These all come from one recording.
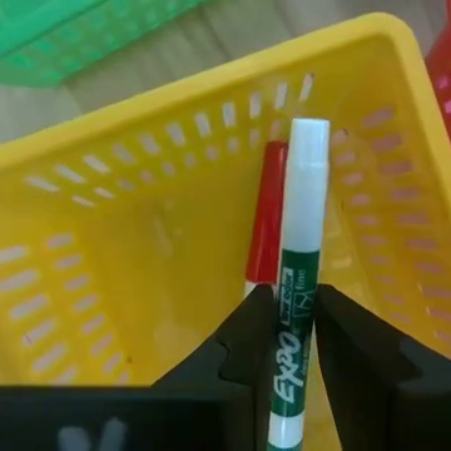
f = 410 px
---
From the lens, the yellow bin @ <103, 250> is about 5.4 inches away.
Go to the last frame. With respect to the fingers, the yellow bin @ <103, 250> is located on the left.
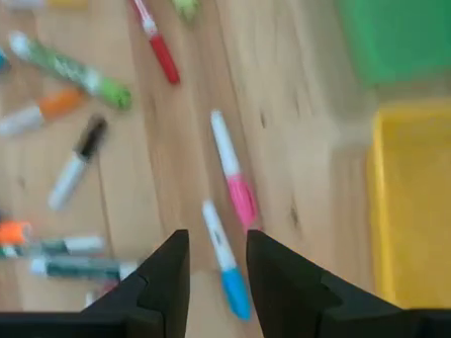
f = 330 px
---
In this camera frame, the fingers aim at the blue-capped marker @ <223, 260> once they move down.
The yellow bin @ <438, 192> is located 7.7 inches from the end effector's fingertips.
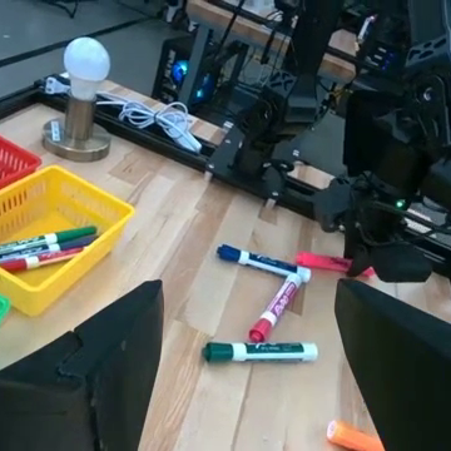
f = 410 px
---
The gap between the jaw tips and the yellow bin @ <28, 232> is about 15.4 inches.
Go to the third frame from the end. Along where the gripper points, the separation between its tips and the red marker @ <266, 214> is 1.2 inches.
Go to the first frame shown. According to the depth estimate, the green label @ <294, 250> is 3.8 inches from the camera.
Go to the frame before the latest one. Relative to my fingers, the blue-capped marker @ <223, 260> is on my right.
